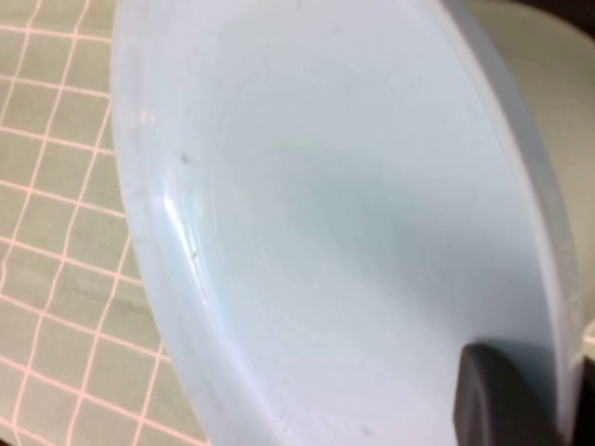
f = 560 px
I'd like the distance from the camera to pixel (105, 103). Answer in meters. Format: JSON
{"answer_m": 0.41}
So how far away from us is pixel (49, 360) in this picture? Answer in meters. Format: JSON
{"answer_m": 0.40}
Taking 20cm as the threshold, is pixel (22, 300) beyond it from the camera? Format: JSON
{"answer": true}
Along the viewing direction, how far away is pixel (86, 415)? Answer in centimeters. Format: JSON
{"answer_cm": 38}
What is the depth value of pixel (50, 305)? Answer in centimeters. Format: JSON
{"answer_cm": 40}
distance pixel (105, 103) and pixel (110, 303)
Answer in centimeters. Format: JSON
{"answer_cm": 14}
